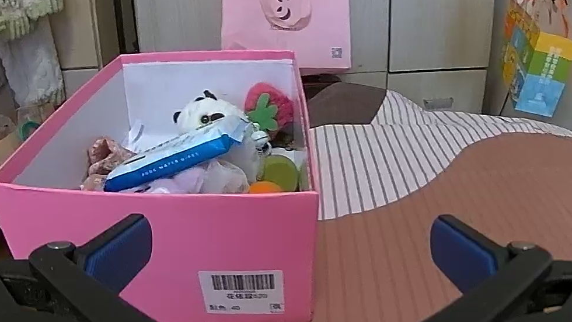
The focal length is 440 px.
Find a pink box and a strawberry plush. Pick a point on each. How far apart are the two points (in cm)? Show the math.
Pink box: at (218, 229), depth: about 22.6 cm
Strawberry plush: at (269, 105), depth: about 45.6 cm
Offset across the image: about 7.4 cm
Depth offset = 45.6 - 22.6 = 23.0 cm
Distance = sqrt(offset across the image^2 + depth offset^2) = sqrt(7.4^2 + 23.0^2) = 24.2 cm
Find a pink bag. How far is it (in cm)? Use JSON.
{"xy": [288, 19], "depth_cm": 103.8}
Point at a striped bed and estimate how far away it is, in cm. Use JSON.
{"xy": [487, 200], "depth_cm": 39.2}
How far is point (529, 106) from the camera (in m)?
0.873
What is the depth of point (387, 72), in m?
1.244
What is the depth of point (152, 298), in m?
0.250
